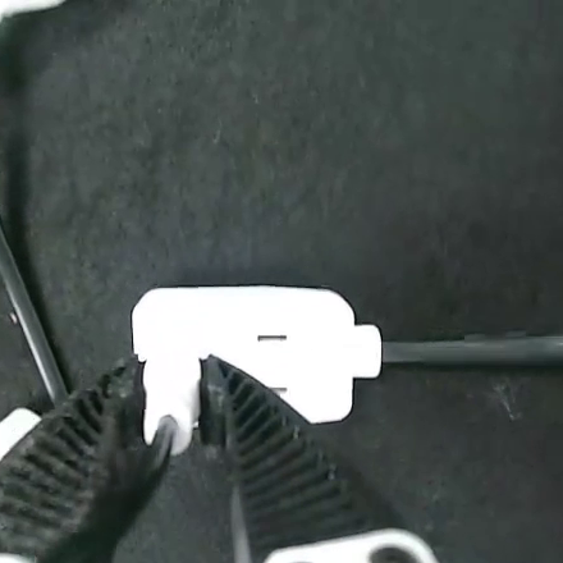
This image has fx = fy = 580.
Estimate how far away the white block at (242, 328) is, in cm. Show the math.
True size ~ 5.6 cm
Edges: (145, 295), (376, 375)
Apparent size = sqrt((376 - 145)**2 + (375 - 295)**2) = 244 px
Distance from the camera = focal length * true size / apparent size = 580 * 5.6 / 244 = 13.3 cm
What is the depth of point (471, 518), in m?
0.148
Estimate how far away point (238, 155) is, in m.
0.132
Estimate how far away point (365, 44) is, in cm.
12.6
